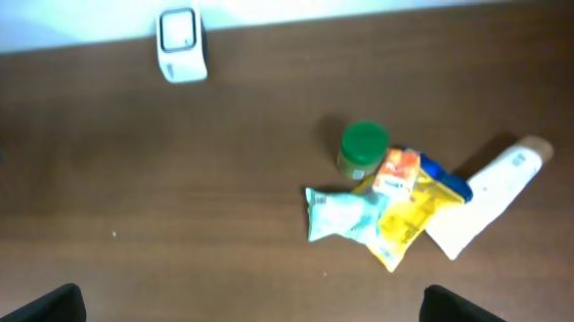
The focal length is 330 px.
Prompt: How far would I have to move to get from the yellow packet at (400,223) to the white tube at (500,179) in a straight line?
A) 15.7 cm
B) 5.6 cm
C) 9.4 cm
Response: A

